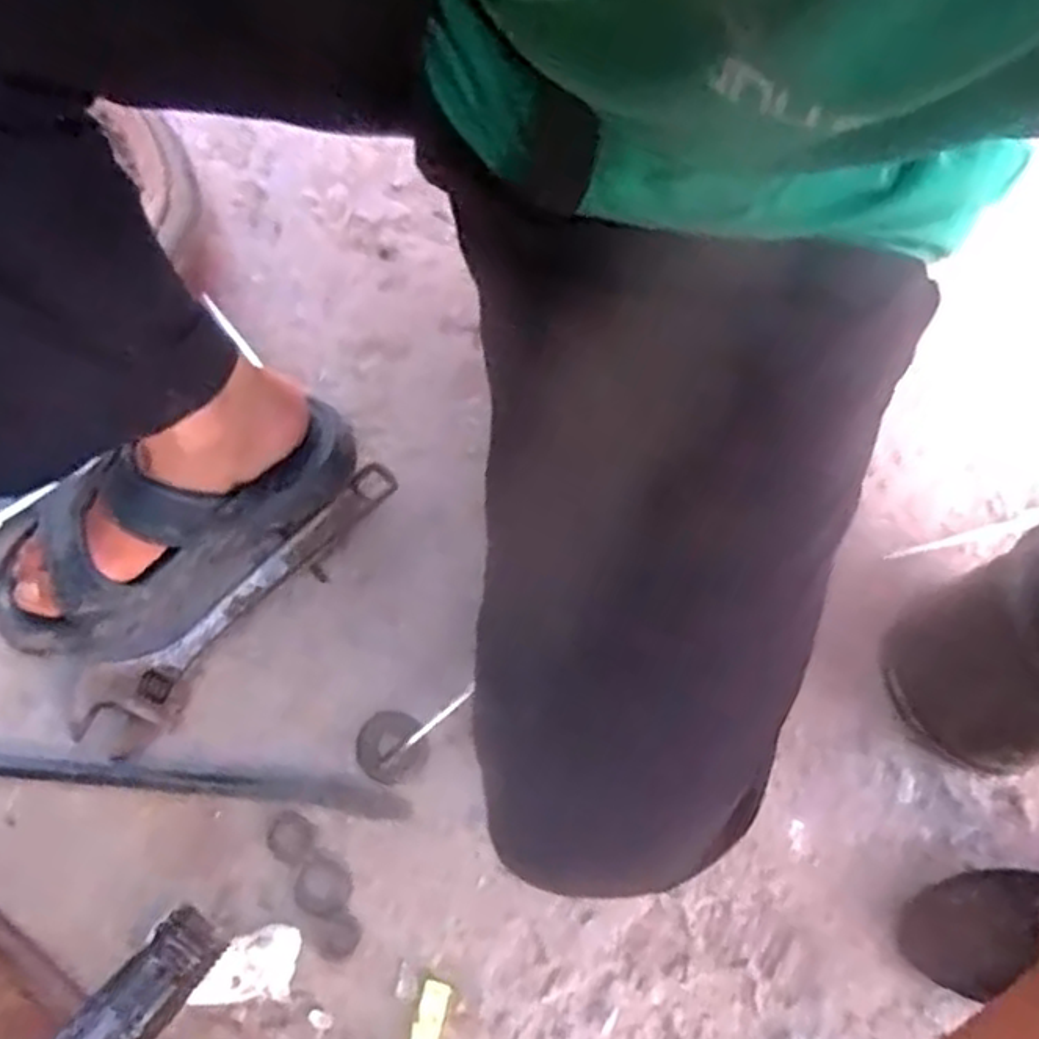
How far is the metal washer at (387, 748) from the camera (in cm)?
68.0
